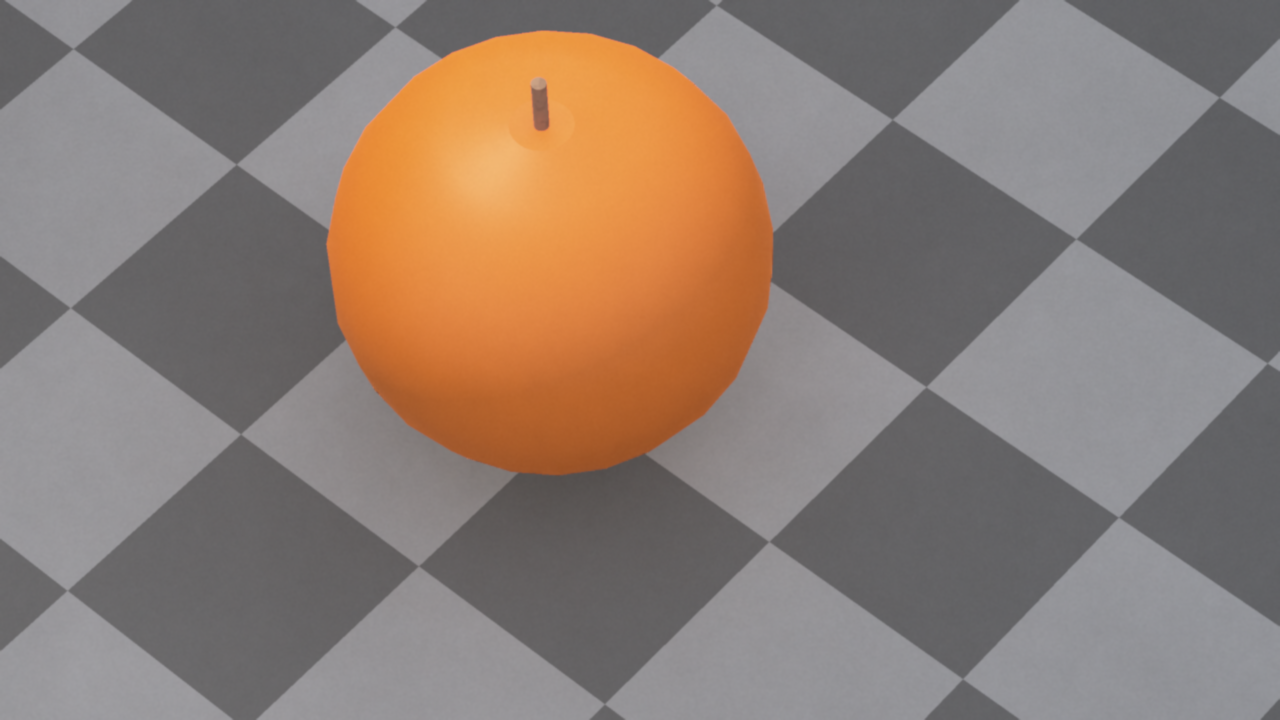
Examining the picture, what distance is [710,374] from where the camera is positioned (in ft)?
2.318

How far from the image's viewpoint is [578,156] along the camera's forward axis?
69.2 centimetres

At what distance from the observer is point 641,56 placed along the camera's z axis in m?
0.715

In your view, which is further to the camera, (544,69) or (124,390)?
(124,390)

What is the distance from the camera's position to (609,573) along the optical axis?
72.6 cm

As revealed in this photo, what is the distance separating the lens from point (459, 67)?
2.327 feet

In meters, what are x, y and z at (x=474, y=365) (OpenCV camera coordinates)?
(-0.026, 0.001, 0.694)

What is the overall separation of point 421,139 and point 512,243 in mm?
25

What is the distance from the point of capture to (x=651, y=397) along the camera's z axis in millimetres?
700

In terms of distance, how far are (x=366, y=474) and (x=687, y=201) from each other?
80mm

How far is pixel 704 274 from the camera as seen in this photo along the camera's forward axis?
697 millimetres

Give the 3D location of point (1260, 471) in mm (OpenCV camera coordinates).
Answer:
(101, 18, 734)

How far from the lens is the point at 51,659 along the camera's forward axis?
0.719 metres

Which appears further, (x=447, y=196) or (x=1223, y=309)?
(x=1223, y=309)

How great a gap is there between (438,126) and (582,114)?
0.023m

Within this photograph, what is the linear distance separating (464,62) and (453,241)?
3.5 centimetres

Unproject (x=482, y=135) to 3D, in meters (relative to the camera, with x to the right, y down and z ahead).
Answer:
(-0.024, -0.035, 0.696)

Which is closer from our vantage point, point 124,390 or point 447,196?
point 447,196

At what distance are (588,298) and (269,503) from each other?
7.8cm

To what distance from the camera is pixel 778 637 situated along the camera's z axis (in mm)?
718

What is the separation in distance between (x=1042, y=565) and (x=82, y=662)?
155 mm
